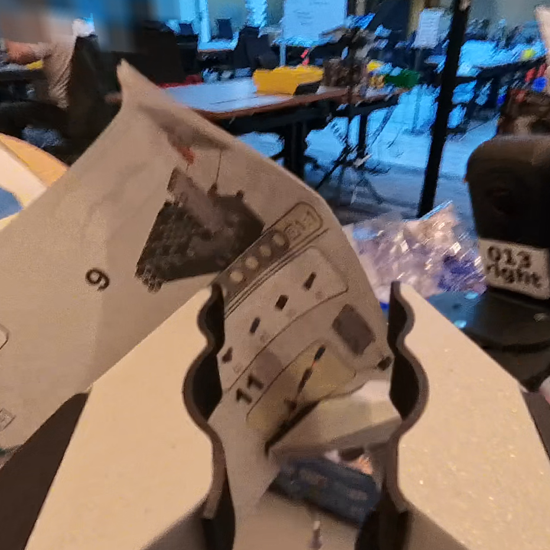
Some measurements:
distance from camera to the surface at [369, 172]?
Its depth is about 427.7 centimeters.
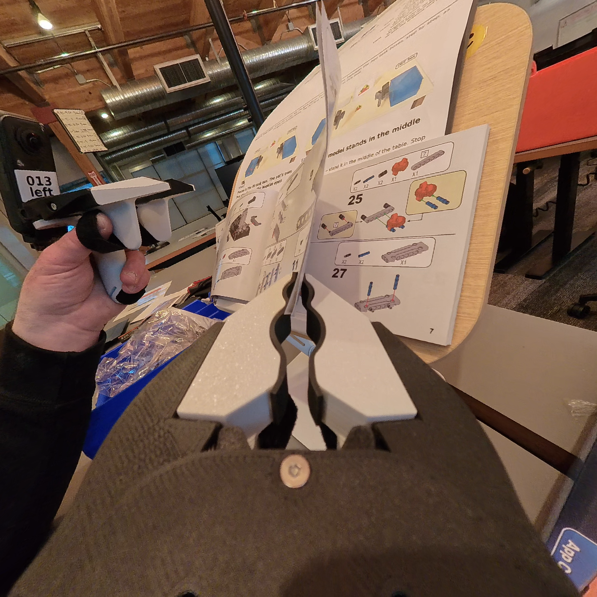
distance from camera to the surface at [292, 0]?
Its depth is about 383.8 centimeters.
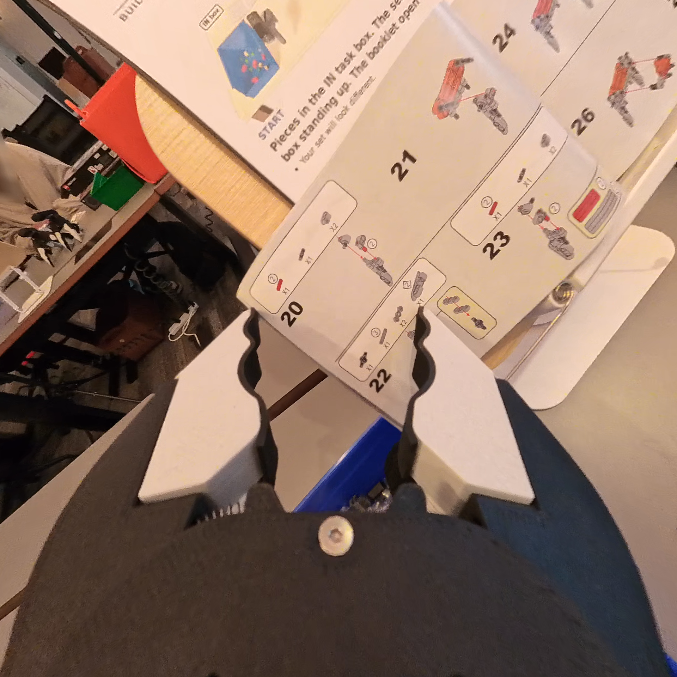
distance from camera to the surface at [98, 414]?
Its depth is about 63.0 centimeters.
